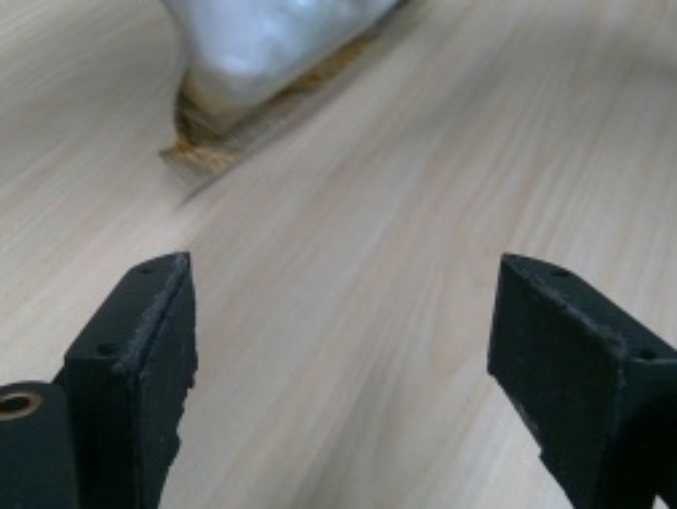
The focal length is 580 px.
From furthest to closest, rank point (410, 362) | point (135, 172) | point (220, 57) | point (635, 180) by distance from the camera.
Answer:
point (635, 180) → point (135, 172) → point (410, 362) → point (220, 57)

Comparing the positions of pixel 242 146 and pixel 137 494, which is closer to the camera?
pixel 137 494

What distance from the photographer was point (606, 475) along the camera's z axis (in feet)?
0.248

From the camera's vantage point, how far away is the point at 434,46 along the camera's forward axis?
274 millimetres

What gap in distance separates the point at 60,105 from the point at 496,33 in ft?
0.660

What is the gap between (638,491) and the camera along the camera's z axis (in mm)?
76

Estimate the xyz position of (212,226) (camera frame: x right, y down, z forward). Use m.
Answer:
(-0.043, -0.010, 0.197)

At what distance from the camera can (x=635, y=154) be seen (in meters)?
0.241

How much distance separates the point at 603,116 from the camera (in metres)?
0.253

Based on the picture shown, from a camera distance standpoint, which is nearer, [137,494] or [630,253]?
[137,494]

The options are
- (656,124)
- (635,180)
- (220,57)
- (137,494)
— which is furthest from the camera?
(656,124)

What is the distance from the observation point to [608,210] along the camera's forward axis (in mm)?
220

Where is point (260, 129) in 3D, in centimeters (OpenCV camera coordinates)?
(-3.1, -4.9, 22.6)

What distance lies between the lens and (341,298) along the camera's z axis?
18.5cm

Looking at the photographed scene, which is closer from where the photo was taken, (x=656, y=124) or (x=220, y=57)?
(x=220, y=57)

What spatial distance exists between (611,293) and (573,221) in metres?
0.031

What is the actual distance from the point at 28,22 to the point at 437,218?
20.6cm

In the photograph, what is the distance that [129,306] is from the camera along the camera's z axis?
80 millimetres

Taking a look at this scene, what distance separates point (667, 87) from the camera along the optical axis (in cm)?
27.1

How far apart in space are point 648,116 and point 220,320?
0.664 feet

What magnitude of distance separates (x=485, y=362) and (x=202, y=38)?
0.401 ft

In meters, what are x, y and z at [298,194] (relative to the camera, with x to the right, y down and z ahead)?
(-0.015, -0.022, 0.210)

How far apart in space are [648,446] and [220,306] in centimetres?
12.9
